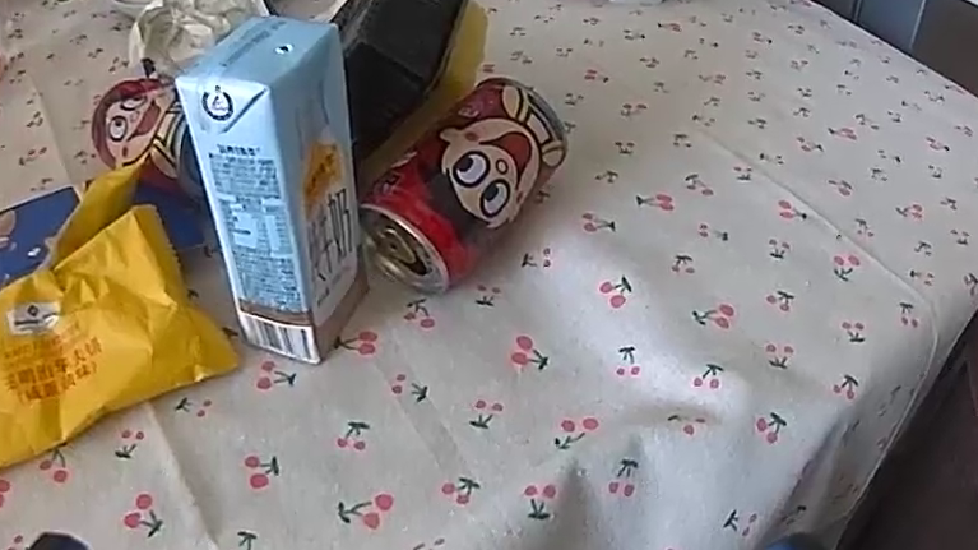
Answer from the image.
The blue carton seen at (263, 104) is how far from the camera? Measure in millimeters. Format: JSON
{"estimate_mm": 220}
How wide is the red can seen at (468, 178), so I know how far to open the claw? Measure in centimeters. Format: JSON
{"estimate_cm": 4.7}
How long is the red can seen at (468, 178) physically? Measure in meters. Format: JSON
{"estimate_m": 0.097}
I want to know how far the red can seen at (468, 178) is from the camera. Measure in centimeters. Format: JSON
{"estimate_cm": 29.8}
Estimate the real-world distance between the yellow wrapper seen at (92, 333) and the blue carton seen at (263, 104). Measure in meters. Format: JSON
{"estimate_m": 0.121}
